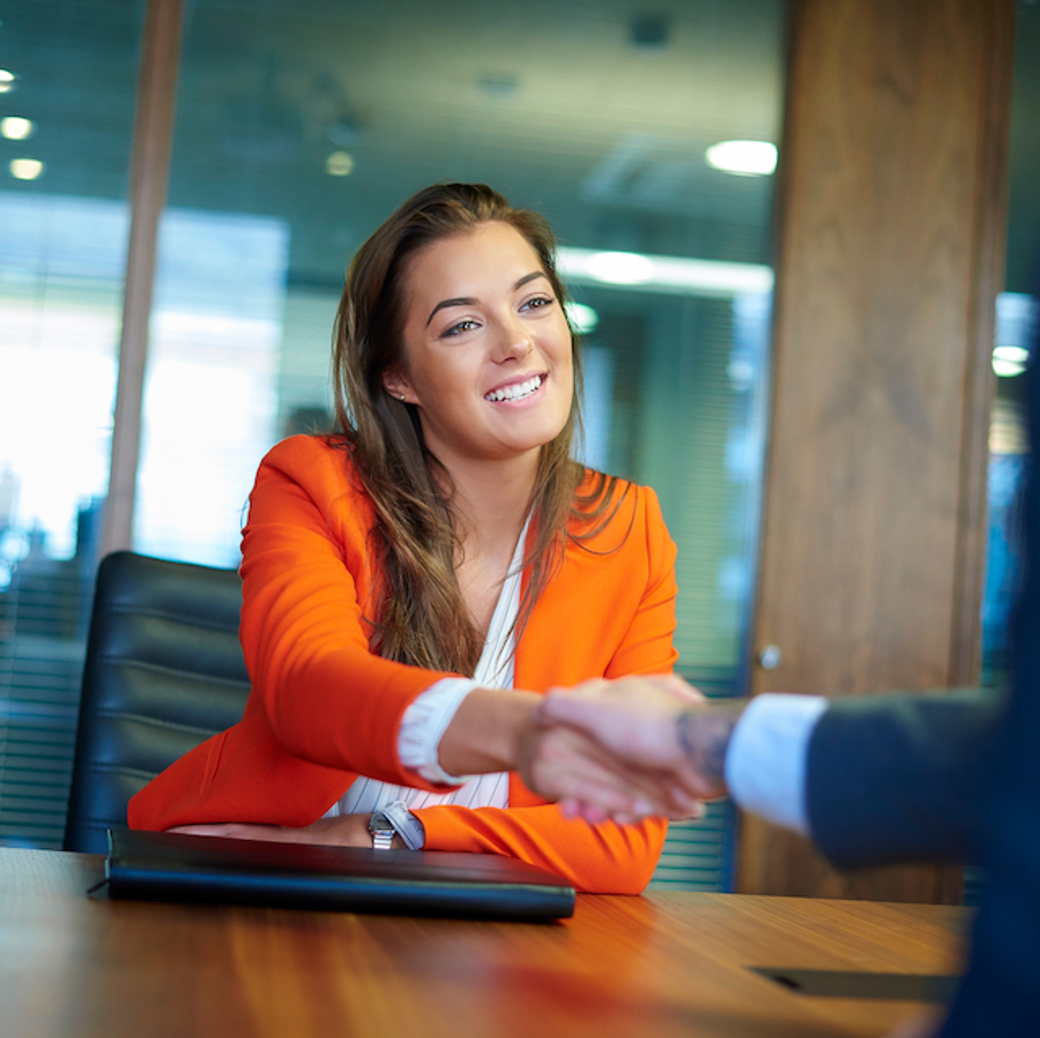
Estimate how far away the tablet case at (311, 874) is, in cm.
92.6
